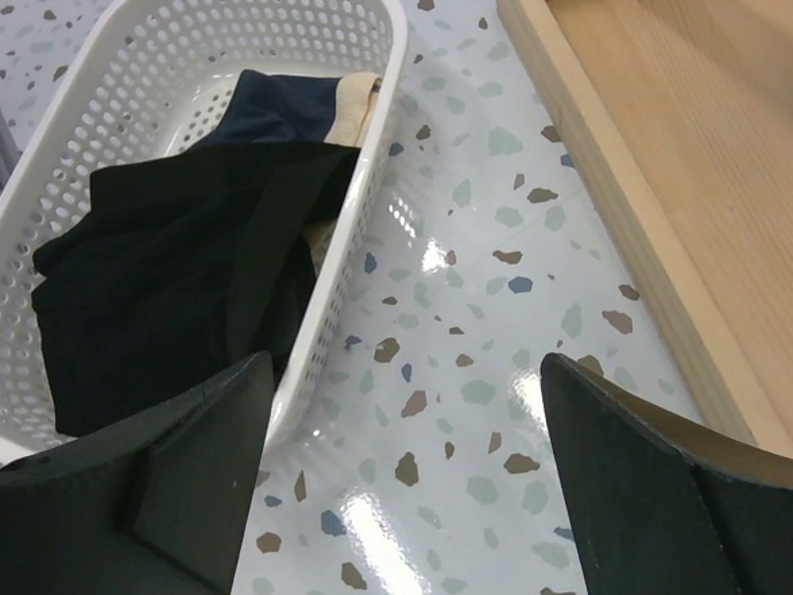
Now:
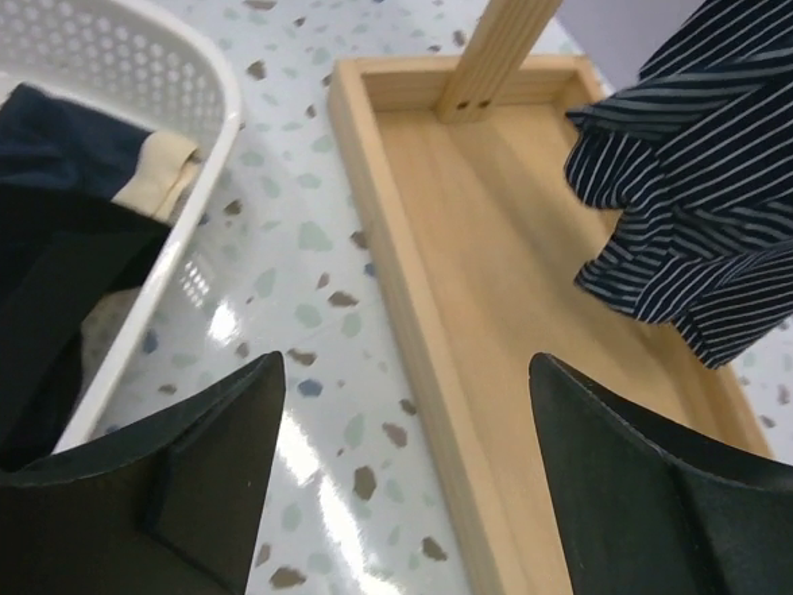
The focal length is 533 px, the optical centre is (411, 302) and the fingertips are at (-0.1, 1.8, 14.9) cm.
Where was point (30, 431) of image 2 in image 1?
[276, 338]
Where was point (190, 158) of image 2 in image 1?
[374, 88]
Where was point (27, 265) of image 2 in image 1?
[260, 199]
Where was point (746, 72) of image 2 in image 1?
out of view
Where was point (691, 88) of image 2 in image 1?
out of view
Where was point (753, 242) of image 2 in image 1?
out of view
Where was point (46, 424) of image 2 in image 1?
[290, 331]
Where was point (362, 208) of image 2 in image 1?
[549, 102]
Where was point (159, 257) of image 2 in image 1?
[354, 174]
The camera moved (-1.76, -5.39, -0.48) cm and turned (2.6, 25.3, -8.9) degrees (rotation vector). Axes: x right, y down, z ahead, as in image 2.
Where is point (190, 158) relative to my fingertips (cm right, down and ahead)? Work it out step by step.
In image 1: (374, 88)
Lens distortion: small
Corrected for the turn = (374, 88) rotated by (-2.6, -25.3, 8.9) degrees = (155, 68)
Parallax in y = 68 - 158 = -90 px
Pixels from centre = 68 - 302 = -234 px
Depth = (focal length * move down - pixels from centre * move ahead) / parallax = (533 * (-5.39) - (-234) * (-0.48)) / (-90) = (-2872.87 - 112.32) / (-90) = -2985.19 / (-90) = 33.2 cm
Right of the camera = (x - centre x) * depth / focal length = (190 - 411) * 33.2 / 533 = -13.8 cm
Down from the camera = (y - centre y) * depth / focal length = (158 - 302) * 33.2 / 533 = -9.0 cm
Offset = (right, down, depth) - fingertips = (-13.8, -9.0, 33.2) - (-0.1, 1.8, 14.9) = (-13.7, -10.8, 18.3) cm
Would closing now pinch that exact spot? no
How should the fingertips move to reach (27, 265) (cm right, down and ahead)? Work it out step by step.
In image 1: (260, 199)
Lens distortion: small
Corrected for the turn = (260, 199) rotated by (-2.6, -25.3, 8.9) degrees = (-26, 151)
Parallax in y = 151 - 265 = -114 px
Pixels from centre = 151 - 302 = -151 px
Depth = (focal length * move down - pixels from centre * move ahead) / parallax = (533 * (-5.39) - (-151) * (-0.48)) / (-114) = (-2872.87 - 72.48) / (-114) = -2945.35 / (-114) = 25.8 cm
Right of the camera ≈ -18.9 cm
Down from the camera ≈ -1.8 cm
Offset = (right, down, depth) - fingertips = (-18.9, -1.8, 25.8) - (-0.1, 1.8, 14.9) = (-18.8, -3.6, 10.9) cm
Would closing now pinch that exact spot? no
